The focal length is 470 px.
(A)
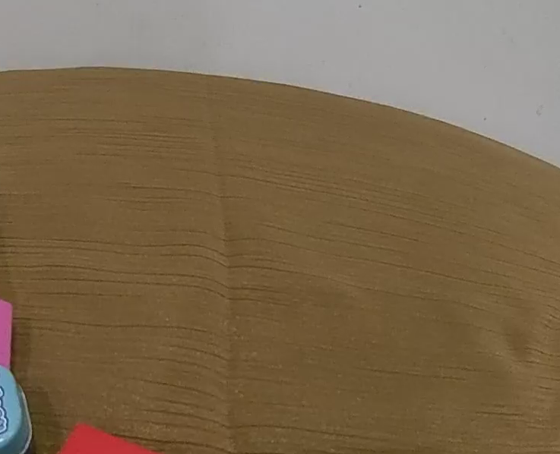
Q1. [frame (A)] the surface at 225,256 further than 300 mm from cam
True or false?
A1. false

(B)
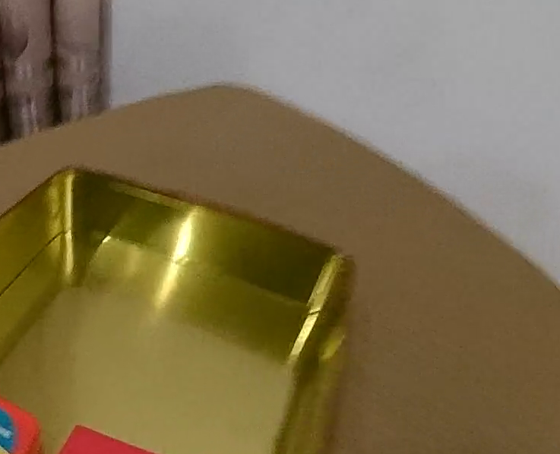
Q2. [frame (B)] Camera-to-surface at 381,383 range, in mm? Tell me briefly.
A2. About 258 mm.

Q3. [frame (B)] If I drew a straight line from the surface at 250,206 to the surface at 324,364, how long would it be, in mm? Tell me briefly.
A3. 175 mm or so.

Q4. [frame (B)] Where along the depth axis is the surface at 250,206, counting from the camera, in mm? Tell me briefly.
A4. It's about 365 mm away.

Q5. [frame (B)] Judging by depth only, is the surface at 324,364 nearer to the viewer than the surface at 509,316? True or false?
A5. true

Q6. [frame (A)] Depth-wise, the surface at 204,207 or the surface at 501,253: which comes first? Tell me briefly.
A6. It's the surface at 204,207.

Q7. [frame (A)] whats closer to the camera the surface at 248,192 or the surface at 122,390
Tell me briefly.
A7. Going with the surface at 122,390.

